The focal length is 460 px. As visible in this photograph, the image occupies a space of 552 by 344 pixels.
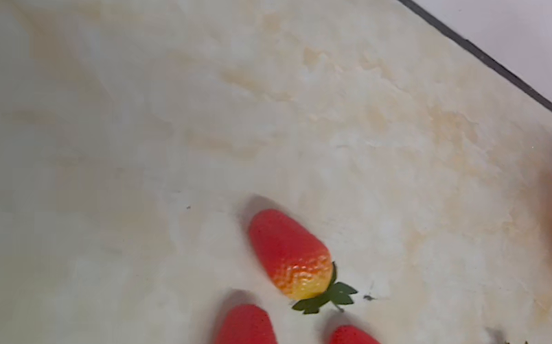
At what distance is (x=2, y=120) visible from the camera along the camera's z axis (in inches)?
10.05

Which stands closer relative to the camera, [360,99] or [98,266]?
[98,266]

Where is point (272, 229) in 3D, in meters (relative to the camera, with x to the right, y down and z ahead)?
(0.000, 0.033, 0.282)

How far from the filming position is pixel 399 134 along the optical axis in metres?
0.406

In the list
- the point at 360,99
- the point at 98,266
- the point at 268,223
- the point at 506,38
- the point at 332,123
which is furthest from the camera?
the point at 506,38

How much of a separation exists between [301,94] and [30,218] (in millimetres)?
194

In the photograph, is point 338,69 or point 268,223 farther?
point 338,69

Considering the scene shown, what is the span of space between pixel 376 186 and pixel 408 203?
3.6cm

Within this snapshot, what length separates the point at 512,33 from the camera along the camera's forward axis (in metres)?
0.561

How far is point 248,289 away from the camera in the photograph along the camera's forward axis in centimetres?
28.3

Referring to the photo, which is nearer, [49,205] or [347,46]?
[49,205]

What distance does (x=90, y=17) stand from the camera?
0.298 m

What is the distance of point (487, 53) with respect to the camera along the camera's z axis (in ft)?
1.924

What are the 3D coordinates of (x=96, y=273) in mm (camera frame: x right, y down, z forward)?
(-86, 49, 247)

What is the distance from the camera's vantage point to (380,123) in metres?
0.398

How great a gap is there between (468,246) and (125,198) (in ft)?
0.978

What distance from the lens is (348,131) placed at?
0.374 m

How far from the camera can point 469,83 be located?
0.500 m

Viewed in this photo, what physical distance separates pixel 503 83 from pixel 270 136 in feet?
1.184

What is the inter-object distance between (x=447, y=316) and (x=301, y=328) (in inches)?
5.83

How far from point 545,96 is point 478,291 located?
15.77 inches

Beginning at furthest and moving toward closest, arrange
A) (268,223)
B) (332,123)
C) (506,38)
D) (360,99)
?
(506,38) > (360,99) > (332,123) > (268,223)

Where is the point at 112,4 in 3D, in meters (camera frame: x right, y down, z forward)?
(-0.090, -0.089, 0.308)
